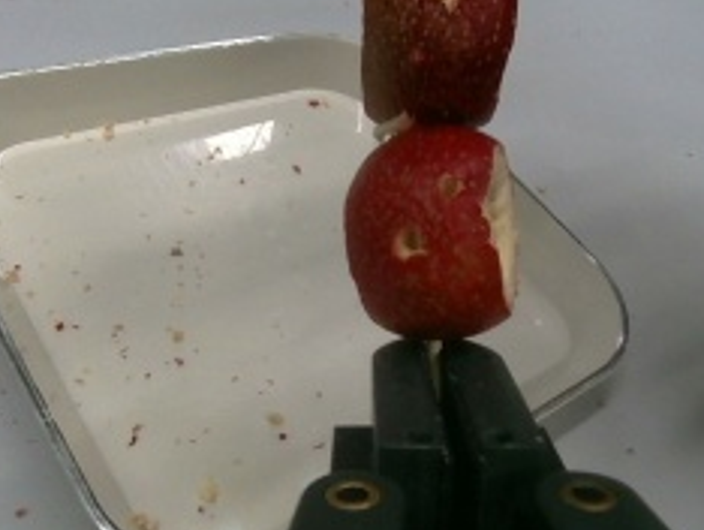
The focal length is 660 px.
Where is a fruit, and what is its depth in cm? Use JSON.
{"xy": [431, 239], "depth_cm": 8.8}
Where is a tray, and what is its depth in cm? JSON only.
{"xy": [136, 179], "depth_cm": 18.4}
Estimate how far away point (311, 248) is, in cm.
18.6
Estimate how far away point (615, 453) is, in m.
0.177
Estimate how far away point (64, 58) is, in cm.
20.9
